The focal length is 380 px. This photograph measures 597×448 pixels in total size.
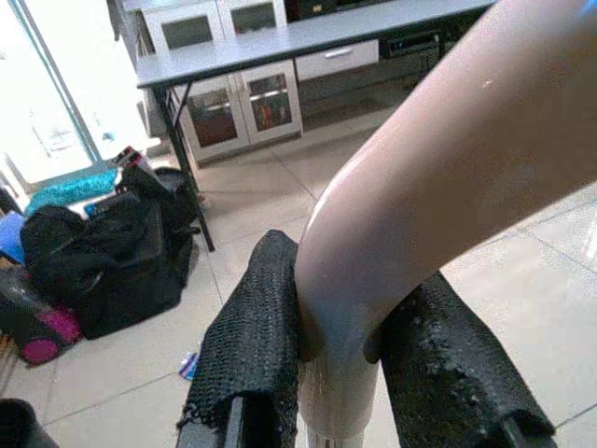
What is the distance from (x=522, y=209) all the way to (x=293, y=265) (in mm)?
43

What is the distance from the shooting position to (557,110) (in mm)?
61

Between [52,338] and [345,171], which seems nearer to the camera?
[345,171]

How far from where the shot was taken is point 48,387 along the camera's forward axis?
3.555ft

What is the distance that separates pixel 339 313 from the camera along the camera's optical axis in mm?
67

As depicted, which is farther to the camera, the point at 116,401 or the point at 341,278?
the point at 116,401

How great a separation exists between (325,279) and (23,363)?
4.812ft

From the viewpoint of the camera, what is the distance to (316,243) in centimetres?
6.6

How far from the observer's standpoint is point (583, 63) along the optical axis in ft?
0.194

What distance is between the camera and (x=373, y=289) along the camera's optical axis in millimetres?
63

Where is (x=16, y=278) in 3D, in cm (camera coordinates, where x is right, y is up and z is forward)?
(-81.7, -16.8, 108.7)

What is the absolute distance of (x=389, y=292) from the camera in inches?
2.49

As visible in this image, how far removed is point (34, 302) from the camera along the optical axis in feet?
3.539

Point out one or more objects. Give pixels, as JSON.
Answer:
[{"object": "grey table", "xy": [308, 38]}]

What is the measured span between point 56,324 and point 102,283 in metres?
0.193

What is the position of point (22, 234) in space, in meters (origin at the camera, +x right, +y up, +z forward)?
(-0.848, -0.045, 1.155)
